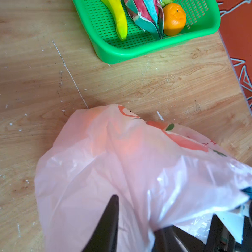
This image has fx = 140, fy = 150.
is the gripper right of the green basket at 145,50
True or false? false
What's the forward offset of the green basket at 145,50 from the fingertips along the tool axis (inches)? 9.4 inches
